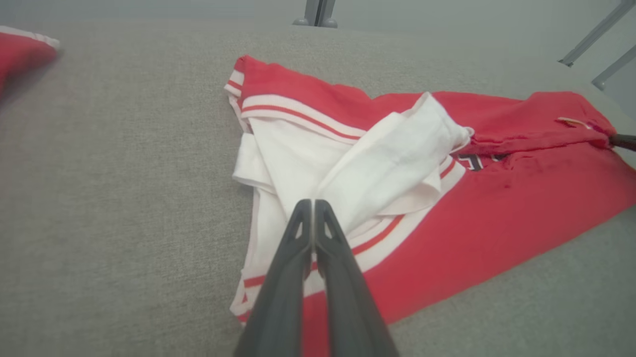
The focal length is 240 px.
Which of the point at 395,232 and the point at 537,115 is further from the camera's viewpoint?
the point at 537,115

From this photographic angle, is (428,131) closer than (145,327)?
No

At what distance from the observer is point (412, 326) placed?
0.13 metres

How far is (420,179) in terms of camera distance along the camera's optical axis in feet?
0.42

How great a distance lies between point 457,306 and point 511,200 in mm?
93

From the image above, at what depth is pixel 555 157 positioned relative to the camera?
21.1 centimetres

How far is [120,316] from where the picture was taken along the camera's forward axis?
104mm

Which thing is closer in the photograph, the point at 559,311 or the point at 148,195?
the point at 148,195

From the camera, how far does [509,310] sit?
152mm

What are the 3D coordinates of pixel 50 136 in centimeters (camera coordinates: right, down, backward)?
(-16.1, -3.2, -13.9)

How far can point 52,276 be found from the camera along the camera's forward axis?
0.344 feet

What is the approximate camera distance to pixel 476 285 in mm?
153

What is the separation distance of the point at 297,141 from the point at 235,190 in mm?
47

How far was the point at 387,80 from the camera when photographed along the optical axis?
0.25 m

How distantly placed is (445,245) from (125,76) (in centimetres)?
25.4

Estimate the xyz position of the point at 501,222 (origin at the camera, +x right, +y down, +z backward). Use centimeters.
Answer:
(12.5, 2.3, -16.5)

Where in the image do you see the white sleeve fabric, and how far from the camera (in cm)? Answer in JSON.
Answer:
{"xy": [348, 188], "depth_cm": 11.6}

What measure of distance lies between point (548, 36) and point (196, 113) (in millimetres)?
1140
